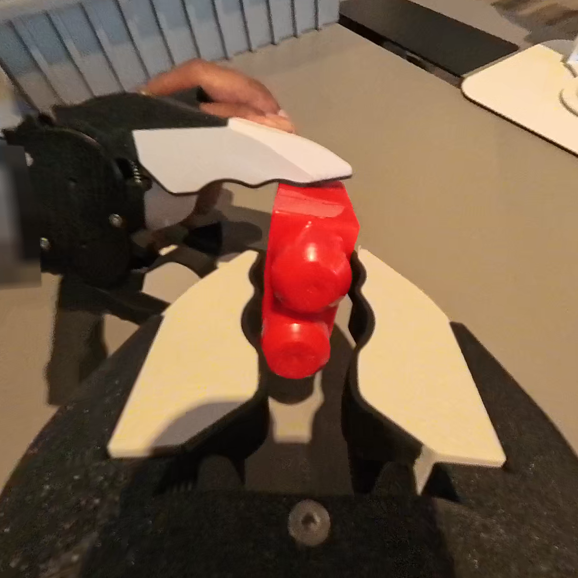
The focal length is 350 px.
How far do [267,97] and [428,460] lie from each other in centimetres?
16.8

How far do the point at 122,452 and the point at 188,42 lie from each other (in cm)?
46.2

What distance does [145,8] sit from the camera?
356 millimetres

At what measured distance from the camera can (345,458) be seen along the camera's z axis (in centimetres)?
17.9

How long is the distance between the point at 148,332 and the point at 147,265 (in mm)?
110

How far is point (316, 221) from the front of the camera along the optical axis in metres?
0.12

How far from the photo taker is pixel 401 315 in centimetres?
9.5

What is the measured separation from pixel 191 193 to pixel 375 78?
0.31 metres

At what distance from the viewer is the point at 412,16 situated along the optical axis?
1.436 ft

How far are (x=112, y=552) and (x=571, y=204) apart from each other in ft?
1.05

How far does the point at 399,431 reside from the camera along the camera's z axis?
67mm

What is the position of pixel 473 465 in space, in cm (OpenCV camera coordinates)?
(3.3, 3.1, 6.2)

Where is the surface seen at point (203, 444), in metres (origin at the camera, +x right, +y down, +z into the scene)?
(-0.015, 0.028, 0.066)

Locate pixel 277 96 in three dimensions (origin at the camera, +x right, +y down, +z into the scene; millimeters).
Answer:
(-11, -206, 369)

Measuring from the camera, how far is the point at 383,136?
0.31 meters

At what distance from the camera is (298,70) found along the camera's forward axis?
39.5 centimetres

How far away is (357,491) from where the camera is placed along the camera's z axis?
17.1 centimetres
